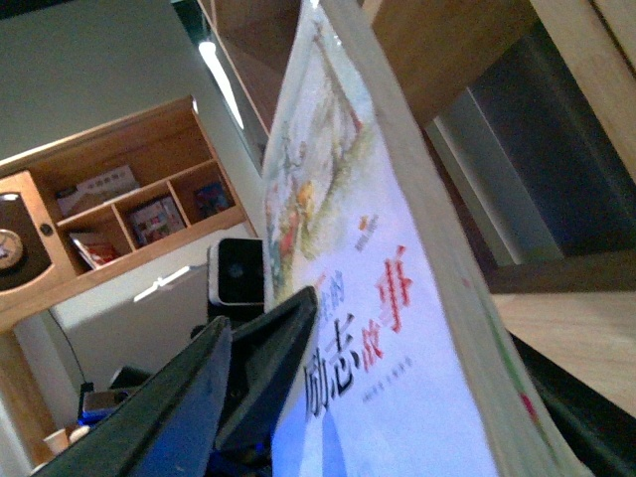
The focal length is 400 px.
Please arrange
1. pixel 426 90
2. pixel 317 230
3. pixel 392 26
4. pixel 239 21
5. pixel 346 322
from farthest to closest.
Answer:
pixel 239 21 → pixel 426 90 → pixel 392 26 → pixel 317 230 → pixel 346 322

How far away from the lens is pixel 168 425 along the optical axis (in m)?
0.068

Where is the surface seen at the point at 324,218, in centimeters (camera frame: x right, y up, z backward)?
(0.2, 0.9, -13.8)

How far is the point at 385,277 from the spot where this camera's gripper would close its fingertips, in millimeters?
17

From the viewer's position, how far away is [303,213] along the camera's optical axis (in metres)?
0.159

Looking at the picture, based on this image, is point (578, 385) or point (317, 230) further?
point (317, 230)

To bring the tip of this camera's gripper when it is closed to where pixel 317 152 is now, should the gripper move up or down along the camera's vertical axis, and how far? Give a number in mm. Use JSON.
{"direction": "up", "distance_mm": 55}

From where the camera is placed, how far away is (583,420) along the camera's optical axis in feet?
0.218

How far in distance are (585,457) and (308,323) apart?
0.089 m

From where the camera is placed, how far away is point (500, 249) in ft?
2.507

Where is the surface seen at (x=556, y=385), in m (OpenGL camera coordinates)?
(0.045, -0.027, -0.074)

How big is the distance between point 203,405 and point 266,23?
83.0 centimetres

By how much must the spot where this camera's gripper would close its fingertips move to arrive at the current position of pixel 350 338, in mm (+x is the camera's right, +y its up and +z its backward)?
(1, -4, -11)

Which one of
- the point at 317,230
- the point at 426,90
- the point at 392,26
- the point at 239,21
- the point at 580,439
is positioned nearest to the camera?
the point at 580,439

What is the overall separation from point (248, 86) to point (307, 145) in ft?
2.174

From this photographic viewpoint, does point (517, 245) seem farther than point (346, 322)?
Yes

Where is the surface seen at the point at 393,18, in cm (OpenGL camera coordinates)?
(6.0, 17.9, -31.3)

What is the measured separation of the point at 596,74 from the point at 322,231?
14.0 centimetres

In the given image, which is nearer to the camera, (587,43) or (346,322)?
(346,322)

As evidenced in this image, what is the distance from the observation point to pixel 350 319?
0.112m

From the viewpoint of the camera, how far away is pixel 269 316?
0.158m

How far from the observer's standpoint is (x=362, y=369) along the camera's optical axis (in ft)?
0.338

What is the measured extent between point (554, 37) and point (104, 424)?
8.61 inches

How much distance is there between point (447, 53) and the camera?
1.451 feet

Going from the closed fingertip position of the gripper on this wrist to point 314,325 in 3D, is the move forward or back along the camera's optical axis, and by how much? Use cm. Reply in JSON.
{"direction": "forward", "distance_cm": 3.9}

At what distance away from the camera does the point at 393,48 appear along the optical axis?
0.368 meters

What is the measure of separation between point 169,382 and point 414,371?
48mm
